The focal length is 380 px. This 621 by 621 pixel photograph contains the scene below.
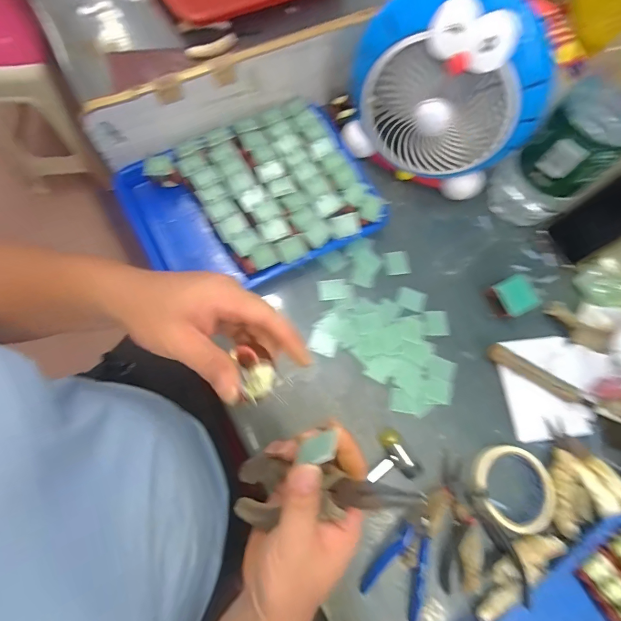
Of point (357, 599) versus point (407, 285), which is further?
point (407, 285)

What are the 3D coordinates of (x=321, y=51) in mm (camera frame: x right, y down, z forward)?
(16, -361, 528)

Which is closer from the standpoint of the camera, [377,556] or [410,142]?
[377,556]

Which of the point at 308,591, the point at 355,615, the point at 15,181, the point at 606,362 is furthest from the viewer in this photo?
the point at 15,181

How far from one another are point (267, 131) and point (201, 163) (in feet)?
0.359

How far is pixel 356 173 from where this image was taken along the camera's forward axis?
551mm

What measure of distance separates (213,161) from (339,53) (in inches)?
9.36

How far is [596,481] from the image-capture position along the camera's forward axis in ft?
1.551

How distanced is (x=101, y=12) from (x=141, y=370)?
0.644 m

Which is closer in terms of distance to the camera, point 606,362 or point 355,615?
point 355,615

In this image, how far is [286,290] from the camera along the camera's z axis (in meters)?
0.526

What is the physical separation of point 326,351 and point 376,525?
216mm

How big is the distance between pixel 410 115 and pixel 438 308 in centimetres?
25.9

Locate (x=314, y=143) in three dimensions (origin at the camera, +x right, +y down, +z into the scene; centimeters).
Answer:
(0.5, -24.6, 55.8)

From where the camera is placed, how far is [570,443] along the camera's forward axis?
1.622ft

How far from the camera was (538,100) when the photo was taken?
0.436 meters

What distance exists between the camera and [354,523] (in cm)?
27.6

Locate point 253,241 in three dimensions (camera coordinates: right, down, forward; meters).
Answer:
(-0.076, -0.092, 0.501)

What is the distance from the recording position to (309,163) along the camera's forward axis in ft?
1.788

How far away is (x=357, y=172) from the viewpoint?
55.3cm

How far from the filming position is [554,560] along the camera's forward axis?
43.9cm

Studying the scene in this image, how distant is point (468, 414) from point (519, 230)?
301 millimetres

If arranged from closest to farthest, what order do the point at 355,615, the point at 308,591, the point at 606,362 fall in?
the point at 308,591
the point at 355,615
the point at 606,362
